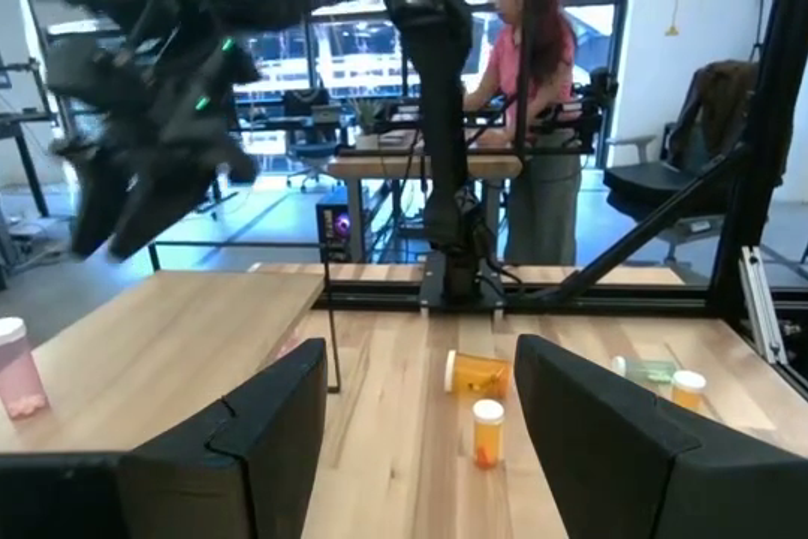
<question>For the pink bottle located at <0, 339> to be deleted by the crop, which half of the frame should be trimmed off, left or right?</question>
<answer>left</answer>
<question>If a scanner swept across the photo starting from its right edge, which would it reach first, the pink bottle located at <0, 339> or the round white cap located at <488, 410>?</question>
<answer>the round white cap</answer>
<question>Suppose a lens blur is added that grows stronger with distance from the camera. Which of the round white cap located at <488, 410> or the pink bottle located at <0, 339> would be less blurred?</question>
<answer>the pink bottle</answer>
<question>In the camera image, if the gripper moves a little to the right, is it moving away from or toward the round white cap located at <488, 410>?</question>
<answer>toward</answer>
